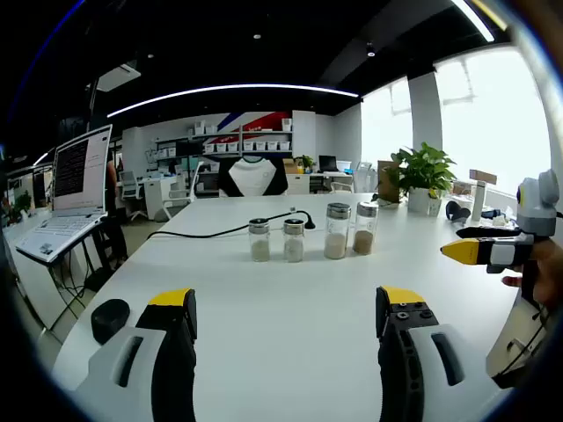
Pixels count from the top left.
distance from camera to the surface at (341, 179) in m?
3.36 m.
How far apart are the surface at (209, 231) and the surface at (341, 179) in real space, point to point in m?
3.13 m.
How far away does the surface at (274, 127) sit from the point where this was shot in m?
5.01 m.
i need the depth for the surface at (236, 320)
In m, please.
0.23 m.
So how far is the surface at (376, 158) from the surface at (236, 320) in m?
4.06 m.
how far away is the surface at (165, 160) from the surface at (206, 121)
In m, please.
1.66 m.
